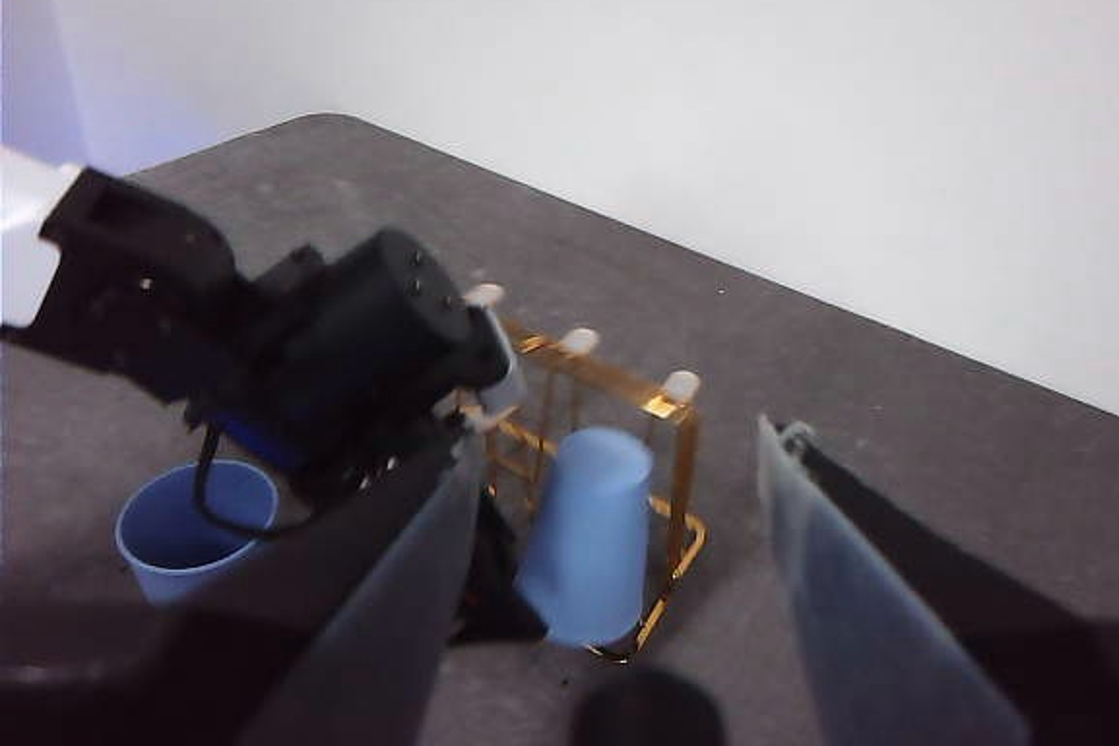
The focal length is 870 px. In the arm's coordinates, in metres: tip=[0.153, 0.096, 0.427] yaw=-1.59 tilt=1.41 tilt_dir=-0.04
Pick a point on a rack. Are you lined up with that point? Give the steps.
Rack: at (621, 376)
Spot straight below the gripper: below the image
Offset right in the image ≈ 0.024 m
Offset up in the image ≈ 0.334 m
Image right, in the arm's axes = (cos(yaw), sin(yaw)) = (cos(-1.59), sin(-1.59)) = (-0.019, -1.000)
Image up, in the arm's axes = (-sin(yaw), cos(yaw)) = (1.000, -0.019)
Move = offset right × image right + offset up × image up = 0.024 × (-0.019, -1.000) + 0.334 × (1.000, -0.019) = (0.334, -0.030) m
Target = tip + move = (0.153, 0.096) + (0.334, -0.030) = (0.487, 0.066) m
Length of the move = √(0.334² + (-0.030)²) = 0.335 m
Lined up (within 0.02 m)? 0.335 ≥ 0.02, so no
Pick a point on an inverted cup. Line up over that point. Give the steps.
Inverted cup: at (588, 535)
Spot straight below the gripper: below the image
Offset right in the image ≈ 0.015 m
Offset up in the image ≈ 0.264 m
Image right, in the arm's axes = (cos(yaw), sin(yaw)) = (cos(-1.59), sin(-1.59)) = (-0.019, -1.000)
Image up, in the arm's axes = (-sin(yaw), cos(yaw)) = (1.000, -0.019)
Move = offset right × image right + offset up × image up = 0.015 × (-0.019, -1.000) + 0.264 × (1.000, -0.019) = (0.264, -0.020) m
Target = tip + move = (0.153, 0.096) + (0.264, -0.020) = (0.417, 0.076) m
Length of the move = √(0.264² + (-0.020)²) = 0.265 m
Already lined up (within 0.02 m)? 0.265 ≥ 0.02, so no
